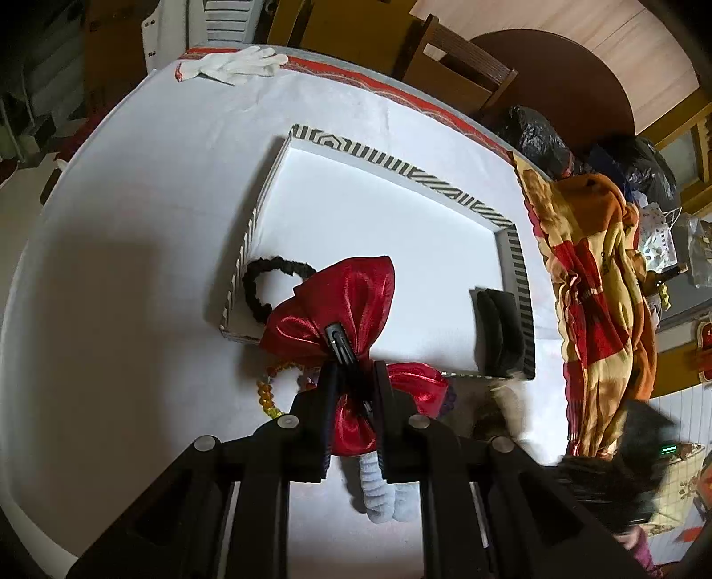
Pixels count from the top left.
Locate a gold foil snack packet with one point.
I can't spot any gold foil snack packet.
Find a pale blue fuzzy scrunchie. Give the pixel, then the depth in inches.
(x=383, y=490), 6.7 inches
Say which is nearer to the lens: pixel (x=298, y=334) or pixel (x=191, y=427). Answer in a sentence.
Of pixel (x=298, y=334) and pixel (x=191, y=427), the camera is closer to pixel (x=298, y=334).
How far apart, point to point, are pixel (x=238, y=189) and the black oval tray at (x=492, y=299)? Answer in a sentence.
This photo doesn't show any black oval tray.
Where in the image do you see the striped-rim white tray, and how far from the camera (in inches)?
(x=401, y=167), 11.4 inches
